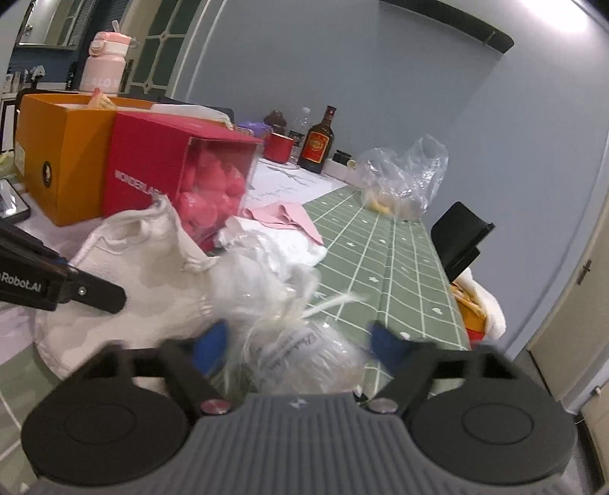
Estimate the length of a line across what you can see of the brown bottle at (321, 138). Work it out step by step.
True size ~ 9.1 cm
Opposite edges: (307, 133), (332, 143)
Size in pixels = sqrt((332 - 307)**2 + (143 - 133)**2) = 27 px
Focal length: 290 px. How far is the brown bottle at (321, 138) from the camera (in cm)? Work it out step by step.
Depth = focal length * true size / size in pixels = 290 * 9.1 / 27 = 97.7 cm
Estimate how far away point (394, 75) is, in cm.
92.1
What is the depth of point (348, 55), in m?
0.94
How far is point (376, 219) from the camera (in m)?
0.65
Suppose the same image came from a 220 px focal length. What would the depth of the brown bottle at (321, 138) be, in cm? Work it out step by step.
Depth = focal length * true size / size in pixels = 220 * 9.1 / 27 = 74.1 cm
